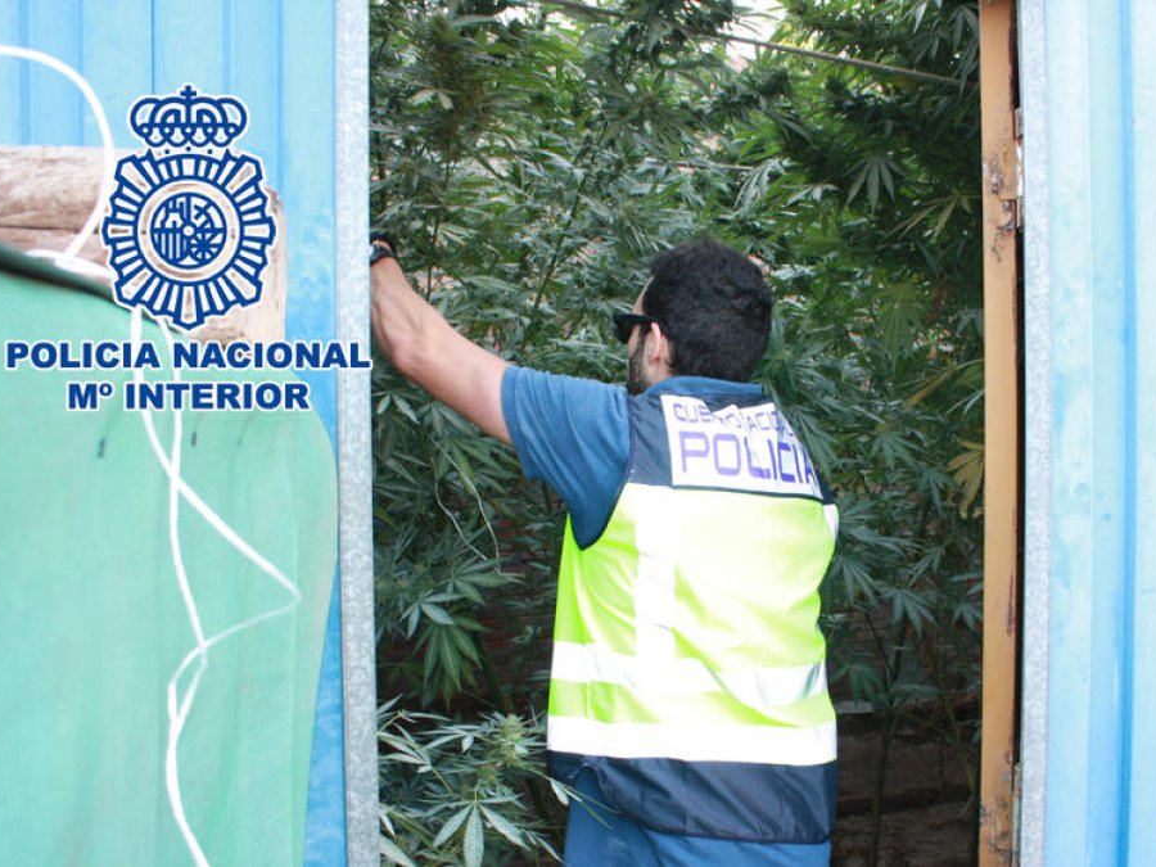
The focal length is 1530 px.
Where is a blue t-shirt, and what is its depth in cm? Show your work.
Location: (590, 491)
Edges: (567, 380), (678, 861)
Span in the image = sqrt((678 - 567)^2 + (861 - 380)^2) = 494 px
Actual span: about 80.2 cm
Depth = focal length * actual span / span in the image = 1530 * 80.2 / 494 = 248.4 cm
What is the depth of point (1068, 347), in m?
2.56
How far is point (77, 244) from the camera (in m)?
1.57
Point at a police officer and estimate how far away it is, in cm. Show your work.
Location: (667, 568)
Edges: (617, 314), (741, 865)
Span in the image = sqrt((741 - 617)^2 + (865 - 314)^2) = 565 px
Actual span: about 91.7 cm
Depth = focal length * actual span / span in the image = 1530 * 91.7 / 565 = 248.3 cm
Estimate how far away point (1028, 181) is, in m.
2.54
